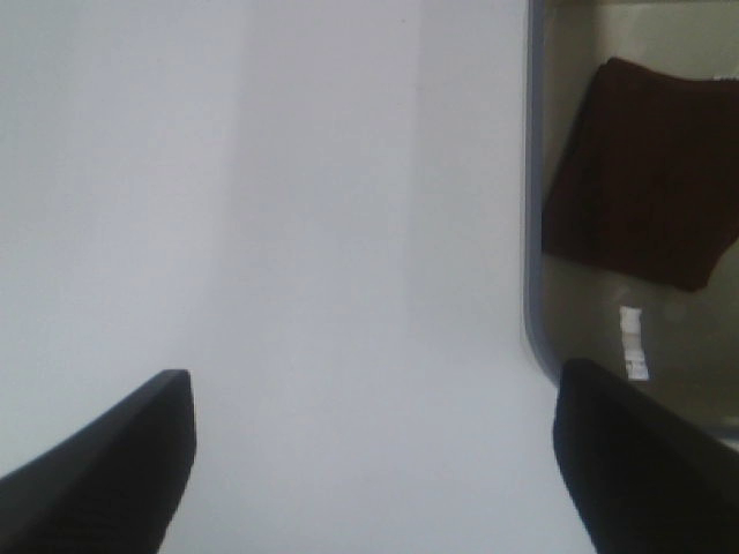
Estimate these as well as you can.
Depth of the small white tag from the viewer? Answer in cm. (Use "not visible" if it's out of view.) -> About 42.4 centimetres.
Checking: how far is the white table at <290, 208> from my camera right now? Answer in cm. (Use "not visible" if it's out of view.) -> About 48.3 centimetres.
